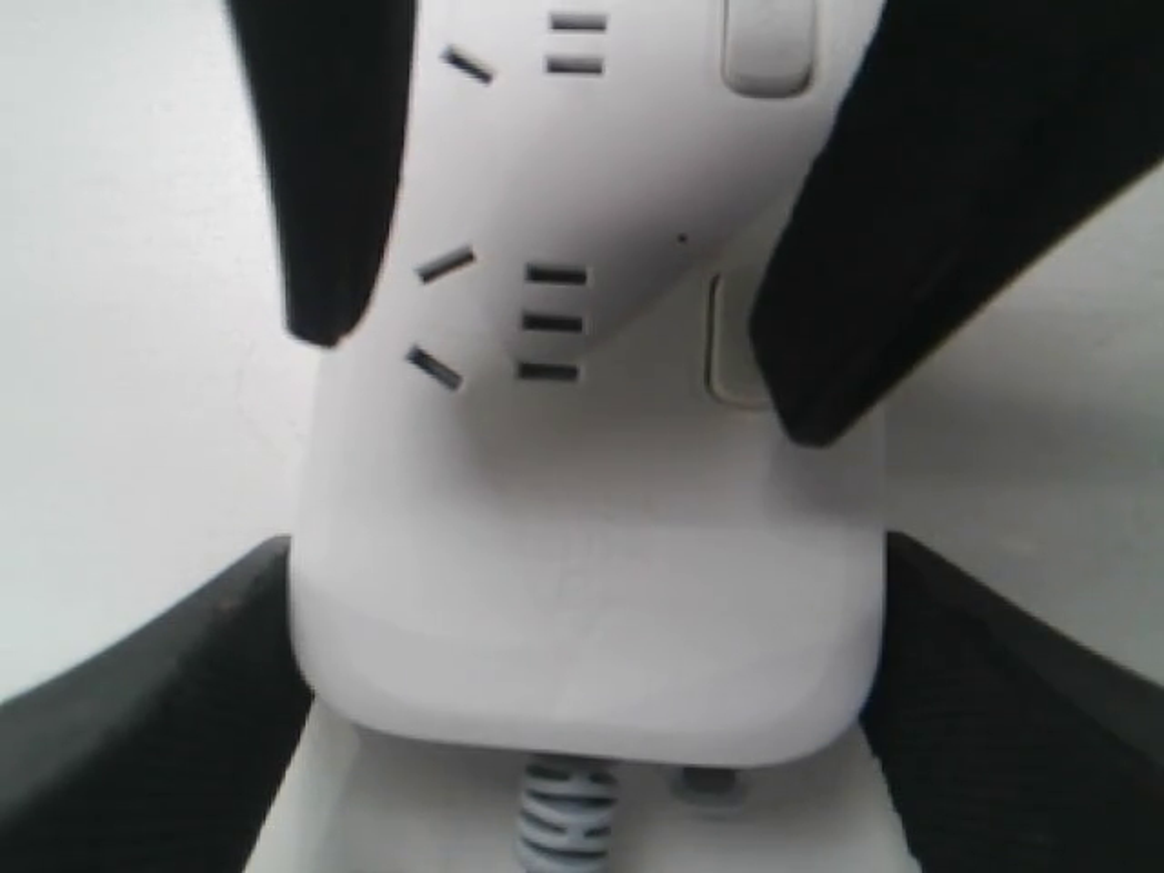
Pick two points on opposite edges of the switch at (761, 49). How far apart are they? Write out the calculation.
Actual size: about 1.2 cm
Endpoints: (724, 49), (813, 49)
Apparent size = 813 - 724 = 89 px
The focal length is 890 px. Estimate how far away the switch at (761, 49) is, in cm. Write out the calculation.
Distance = focal length * actual size / apparent size = 890 * 1.2 / 89 = 12.0 cm
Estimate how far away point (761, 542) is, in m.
0.102
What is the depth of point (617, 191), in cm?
11.1
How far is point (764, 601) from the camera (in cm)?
10.1
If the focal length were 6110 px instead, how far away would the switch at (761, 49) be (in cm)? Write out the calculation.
Distance = focal length * actual size / apparent size = 6110 * 1.2 / 89 = 82.4 cm
